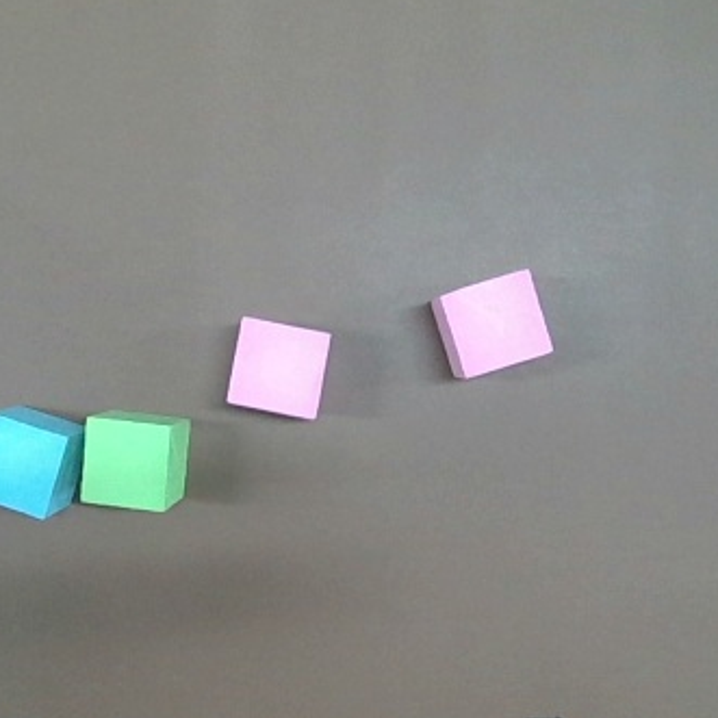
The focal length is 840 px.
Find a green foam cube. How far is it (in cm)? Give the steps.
Position in the image: (133, 460)
Edge pixels: (82, 458), (188, 466)
Span in pixels = sqrt((188 - 82)**2 + (466 - 458)**2) = 106 px
Real span ~ 7.5 cm
Depth = focal length * real span / span in pixels = 840 * 7.5 / 106 = 59.4 cm
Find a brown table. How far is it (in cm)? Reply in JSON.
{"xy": [680, 100], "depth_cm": 60.5}
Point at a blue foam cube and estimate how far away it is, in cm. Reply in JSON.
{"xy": [24, 460], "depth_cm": 57.7}
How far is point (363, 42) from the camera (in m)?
0.606
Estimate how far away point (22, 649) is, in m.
0.652
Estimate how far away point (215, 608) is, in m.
0.646
